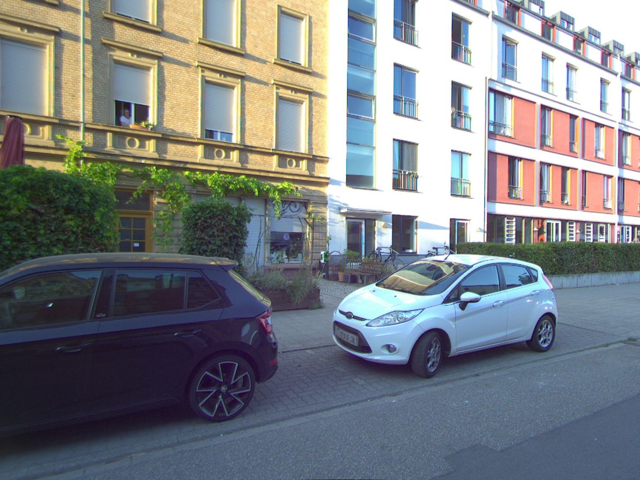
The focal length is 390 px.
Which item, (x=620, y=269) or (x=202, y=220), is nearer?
(x=202, y=220)

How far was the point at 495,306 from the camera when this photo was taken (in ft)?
17.8

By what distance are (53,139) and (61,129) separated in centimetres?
37

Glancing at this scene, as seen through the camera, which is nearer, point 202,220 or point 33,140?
point 202,220

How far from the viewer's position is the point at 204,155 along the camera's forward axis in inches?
587

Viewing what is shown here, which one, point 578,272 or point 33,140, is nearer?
point 33,140

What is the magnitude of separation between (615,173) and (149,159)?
32455 millimetres

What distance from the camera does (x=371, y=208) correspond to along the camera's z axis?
17556 millimetres

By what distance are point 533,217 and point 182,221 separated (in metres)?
23.1

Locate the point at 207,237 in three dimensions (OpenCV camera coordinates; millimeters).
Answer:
(-2228, -57, 8036)

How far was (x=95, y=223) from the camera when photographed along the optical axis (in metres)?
7.13

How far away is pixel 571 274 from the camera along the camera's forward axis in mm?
14291

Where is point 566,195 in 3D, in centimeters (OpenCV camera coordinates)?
(1696, -297, 2600)

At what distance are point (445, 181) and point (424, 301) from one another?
16789 mm

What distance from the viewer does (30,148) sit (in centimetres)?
1239

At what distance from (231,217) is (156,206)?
686 centimetres

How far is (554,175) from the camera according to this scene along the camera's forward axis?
25322 mm

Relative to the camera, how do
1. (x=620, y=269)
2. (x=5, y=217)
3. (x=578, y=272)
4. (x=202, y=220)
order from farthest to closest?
(x=620, y=269), (x=578, y=272), (x=202, y=220), (x=5, y=217)

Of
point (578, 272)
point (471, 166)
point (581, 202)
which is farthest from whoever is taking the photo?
point (581, 202)

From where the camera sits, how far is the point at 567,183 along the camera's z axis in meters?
26.0

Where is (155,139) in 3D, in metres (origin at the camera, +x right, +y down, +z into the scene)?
(-5.70, -3.37, 14.14)

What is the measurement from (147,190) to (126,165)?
3.42 feet

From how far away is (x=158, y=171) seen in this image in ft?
45.6
